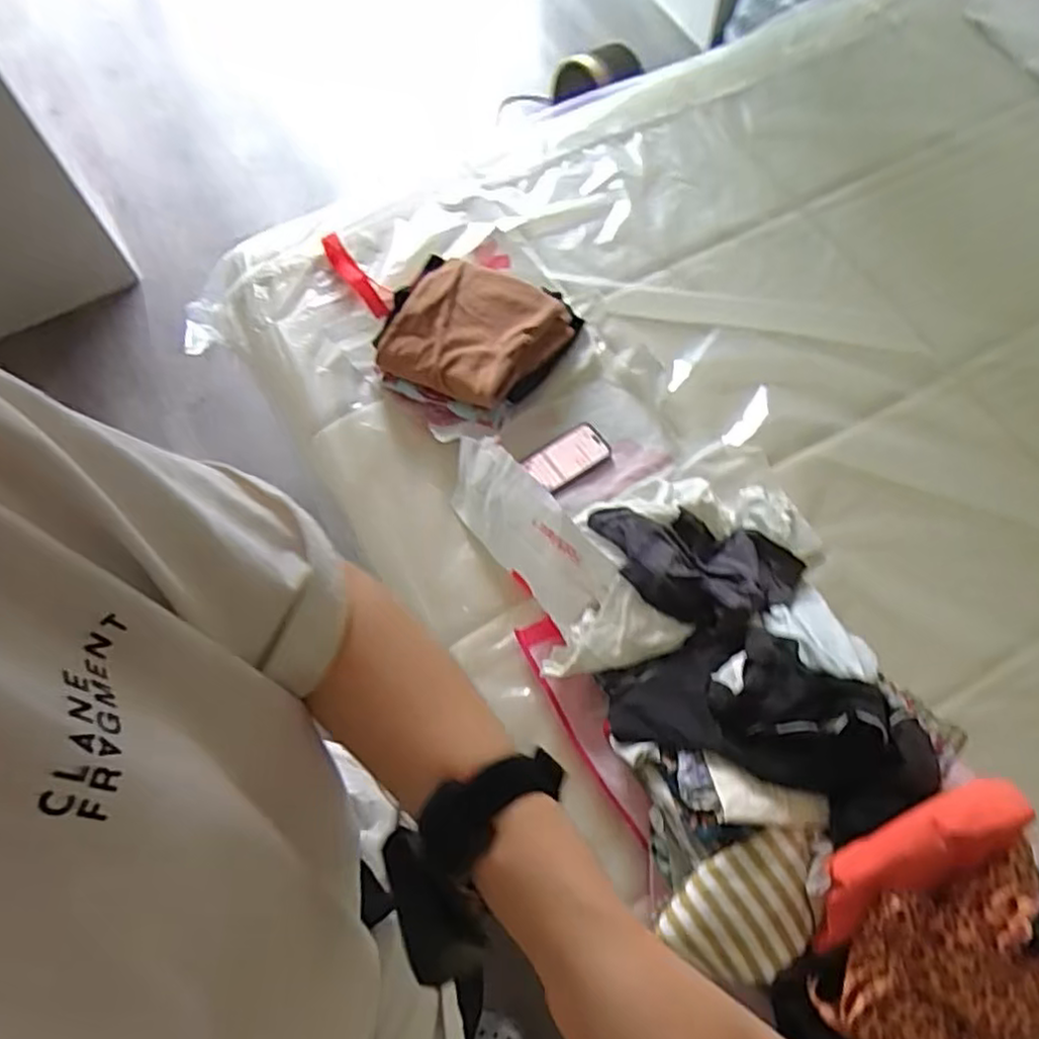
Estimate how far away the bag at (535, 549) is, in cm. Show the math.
Edge pixels: (458, 444), (603, 600)
Real span ≈ 30.5 cm
Span in pixels = √((603 − 458)² + (600 − 444)²) = 213 px
Focal length ≈ 700 px
Distance from the camera = focal length × real span ÷ span in pixels = 700 × 30.5 ÷ 213 = 100.2 cm
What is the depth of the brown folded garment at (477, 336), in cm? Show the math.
Edge pixels: (397, 293), (555, 367)
Real span ≈ 28.6 cm
Span in pixels = √((555 − 397)² + (367 − 293)²) = 174 px
Distance from the camera = focal length × real span ÷ span in pixels = 700 × 28.6 ÷ 174 = 115.1 cm
